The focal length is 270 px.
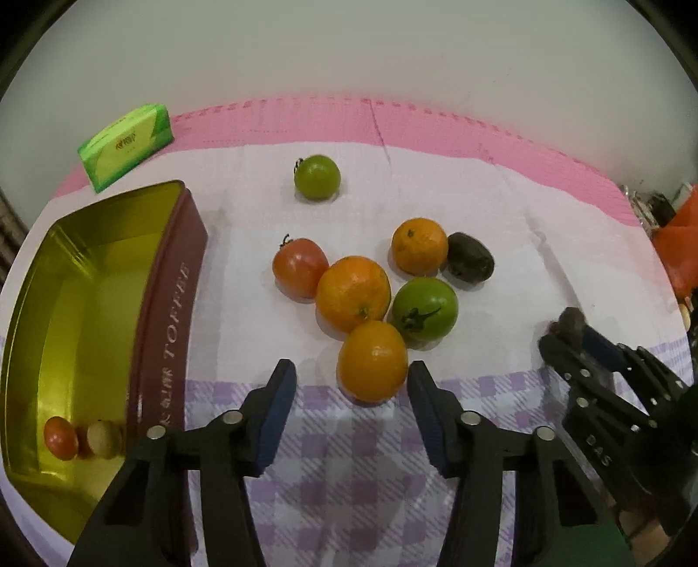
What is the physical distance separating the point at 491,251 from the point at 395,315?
0.383 ft

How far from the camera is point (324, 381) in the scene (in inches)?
5.28

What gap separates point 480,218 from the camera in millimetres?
212

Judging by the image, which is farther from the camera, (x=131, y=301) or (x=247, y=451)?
(x=131, y=301)

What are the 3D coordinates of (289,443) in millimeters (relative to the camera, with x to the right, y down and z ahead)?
(-30, 73, 115)

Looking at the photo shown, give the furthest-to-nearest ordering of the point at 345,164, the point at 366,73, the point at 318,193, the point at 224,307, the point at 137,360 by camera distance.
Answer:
the point at 366,73 > the point at 345,164 > the point at 318,193 > the point at 224,307 > the point at 137,360

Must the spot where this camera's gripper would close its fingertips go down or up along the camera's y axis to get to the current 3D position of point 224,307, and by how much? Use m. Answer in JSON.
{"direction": "up", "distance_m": 0.027}

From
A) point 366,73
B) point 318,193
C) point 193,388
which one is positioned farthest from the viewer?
point 366,73

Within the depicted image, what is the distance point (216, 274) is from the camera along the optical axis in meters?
0.162

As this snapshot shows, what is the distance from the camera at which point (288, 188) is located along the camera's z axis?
0.686 ft

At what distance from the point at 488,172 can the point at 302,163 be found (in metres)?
0.213

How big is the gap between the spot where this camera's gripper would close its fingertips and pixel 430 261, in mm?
78

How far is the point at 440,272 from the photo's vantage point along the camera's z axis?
0.582ft

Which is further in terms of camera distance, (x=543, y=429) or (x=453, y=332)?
(x=453, y=332)

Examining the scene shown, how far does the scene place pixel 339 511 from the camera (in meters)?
0.098

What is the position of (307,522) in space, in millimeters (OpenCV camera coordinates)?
(-21, 110, 94)

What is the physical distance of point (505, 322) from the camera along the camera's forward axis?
16.2 centimetres

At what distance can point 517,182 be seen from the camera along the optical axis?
256mm

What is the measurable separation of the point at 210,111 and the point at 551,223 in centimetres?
48.9

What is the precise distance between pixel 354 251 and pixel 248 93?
13.63 inches

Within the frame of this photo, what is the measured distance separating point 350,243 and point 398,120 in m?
0.238

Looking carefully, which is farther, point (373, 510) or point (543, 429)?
point (373, 510)

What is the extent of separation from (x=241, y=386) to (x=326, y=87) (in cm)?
40.2

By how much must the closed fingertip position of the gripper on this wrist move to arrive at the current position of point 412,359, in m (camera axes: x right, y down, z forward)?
(0.035, 0.001, 0.014)

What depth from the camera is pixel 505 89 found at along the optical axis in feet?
0.930

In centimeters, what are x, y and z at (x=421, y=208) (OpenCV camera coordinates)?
(5.9, -7.2, 20.9)

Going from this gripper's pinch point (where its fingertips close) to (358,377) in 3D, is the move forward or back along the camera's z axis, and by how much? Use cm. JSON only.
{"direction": "back", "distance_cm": 1.9}
